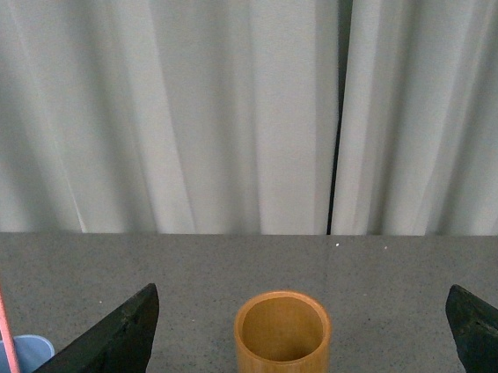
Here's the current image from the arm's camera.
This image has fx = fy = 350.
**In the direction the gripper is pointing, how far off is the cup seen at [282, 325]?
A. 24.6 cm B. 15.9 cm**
B

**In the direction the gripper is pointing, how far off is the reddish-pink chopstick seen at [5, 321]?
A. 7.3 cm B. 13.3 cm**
B

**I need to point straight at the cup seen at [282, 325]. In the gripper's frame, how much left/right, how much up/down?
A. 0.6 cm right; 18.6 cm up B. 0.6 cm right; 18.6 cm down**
B

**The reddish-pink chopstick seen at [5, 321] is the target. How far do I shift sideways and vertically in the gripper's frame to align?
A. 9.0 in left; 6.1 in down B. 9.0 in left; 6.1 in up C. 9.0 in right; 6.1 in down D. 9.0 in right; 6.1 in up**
A

